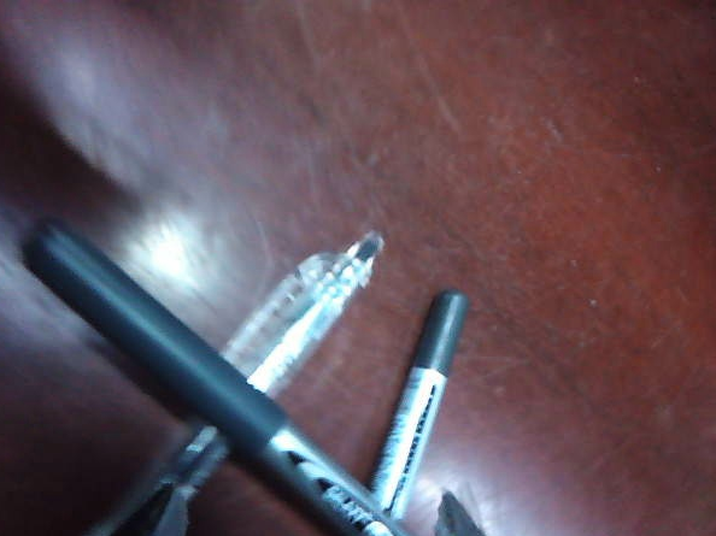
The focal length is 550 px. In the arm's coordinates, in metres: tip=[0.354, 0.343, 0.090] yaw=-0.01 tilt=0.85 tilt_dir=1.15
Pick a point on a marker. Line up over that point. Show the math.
Marker: at (195, 384)
Going straight down, the gripper lands at: (286, 489)
Error right in the image ≈ -0.020 m
Error up in the image ≈ 0.020 m
Image right, in the arm's axes = (cos(yaw), sin(yaw)) = (cos(-0.01), sin(-0.01)) = (1.000, -0.010)
Image up, in the arm's axes = (-sin(yaw), cos(yaw)) = (0.010, 1.000)
Move = error right × image right + error up × image up = -0.020 × (1.000, -0.010) + 0.020 × (0.010, 1.000) = (-0.020, 0.020) m
Target = tip + move = (0.354, 0.343) + (-0.020, 0.020) = (0.334, 0.363) m
Length of the move = √((-0.020)² + 0.020²) = 0.028 m
Lined up already (within 0.02 m)? 0.028 ≥ 0.02, so no
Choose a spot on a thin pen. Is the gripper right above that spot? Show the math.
Thin pen: at (417, 408)
Going straight down, the gripper lands at: (286, 489)
Error right in the image ≈ 0.036 m
Error up in the image ≈ 0.016 m
Image right, in the arm's axes = (cos(yaw), sin(yaw)) = (cos(-0.01), sin(-0.01)) = (1.000, -0.010)
Image up, in the arm's axes = (-sin(yaw), cos(yaw)) = (0.010, 1.000)
Move = error right × image right + error up × image up = 0.036 × (1.000, -0.010) + 0.016 × (0.010, 1.000) = (0.036, 0.016) m
Target = tip + move = (0.354, 0.343) + (0.036, 0.016) = (0.390, 0.359) m
Length of the move = √(0.036² + 0.016²) = 0.039 m
Lined up (within 0.02 m)? 0.039 ≥ 0.02, so no
